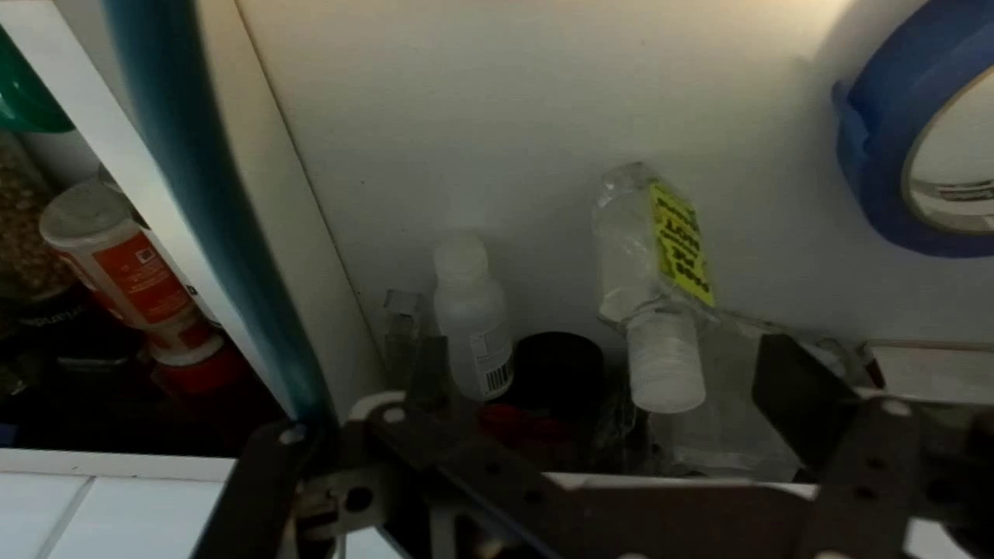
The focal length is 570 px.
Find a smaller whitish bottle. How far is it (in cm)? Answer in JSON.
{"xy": [470, 307], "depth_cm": 24.9}
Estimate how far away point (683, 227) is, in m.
0.22
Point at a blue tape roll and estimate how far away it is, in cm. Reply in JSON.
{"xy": [933, 57], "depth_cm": 16.1}
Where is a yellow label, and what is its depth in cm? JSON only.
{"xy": [674, 220], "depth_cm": 21.2}
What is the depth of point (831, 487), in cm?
8.5
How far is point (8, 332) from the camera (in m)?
0.28
